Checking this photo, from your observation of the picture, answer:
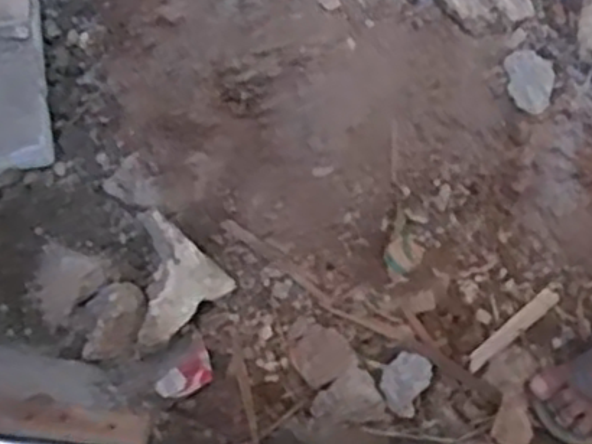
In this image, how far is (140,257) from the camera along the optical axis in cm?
107.9

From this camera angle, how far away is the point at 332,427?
102.2 centimetres

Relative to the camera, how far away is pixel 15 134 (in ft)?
3.18

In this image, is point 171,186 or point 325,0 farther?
point 171,186

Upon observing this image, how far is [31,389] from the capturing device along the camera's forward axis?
3.331 feet

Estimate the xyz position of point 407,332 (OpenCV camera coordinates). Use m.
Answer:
(0.128, 0.127, 1.048)

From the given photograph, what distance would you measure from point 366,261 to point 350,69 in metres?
0.22

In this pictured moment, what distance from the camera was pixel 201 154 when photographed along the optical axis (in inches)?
40.79

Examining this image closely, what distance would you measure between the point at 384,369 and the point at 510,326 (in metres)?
0.15

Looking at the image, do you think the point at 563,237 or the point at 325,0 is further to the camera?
the point at 563,237

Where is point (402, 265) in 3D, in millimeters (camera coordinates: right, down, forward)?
(120, 50, 1041)

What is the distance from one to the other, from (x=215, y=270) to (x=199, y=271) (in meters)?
0.02

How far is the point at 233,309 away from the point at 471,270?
0.28 m

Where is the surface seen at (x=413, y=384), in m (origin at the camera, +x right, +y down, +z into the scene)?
(0.132, 0.183, 1.025)

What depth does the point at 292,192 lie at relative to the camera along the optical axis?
41.11 inches

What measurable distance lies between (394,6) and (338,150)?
6.61 inches

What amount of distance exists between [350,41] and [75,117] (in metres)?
0.32

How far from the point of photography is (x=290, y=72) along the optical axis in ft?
3.20

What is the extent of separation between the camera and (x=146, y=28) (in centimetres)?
97.8

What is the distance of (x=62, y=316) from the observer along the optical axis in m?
1.06
